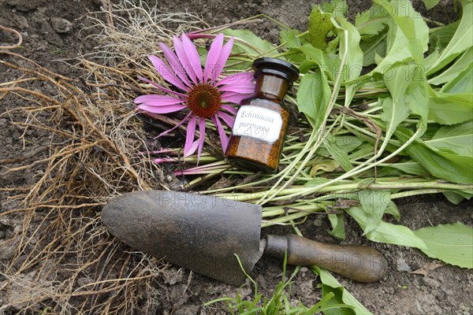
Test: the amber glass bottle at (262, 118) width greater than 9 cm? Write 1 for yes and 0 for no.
0

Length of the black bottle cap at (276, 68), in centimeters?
4.4

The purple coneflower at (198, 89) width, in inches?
4.6

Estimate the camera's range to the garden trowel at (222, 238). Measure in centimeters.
61.4

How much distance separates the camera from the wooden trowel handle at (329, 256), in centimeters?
63.6

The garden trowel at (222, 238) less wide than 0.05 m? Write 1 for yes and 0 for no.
0

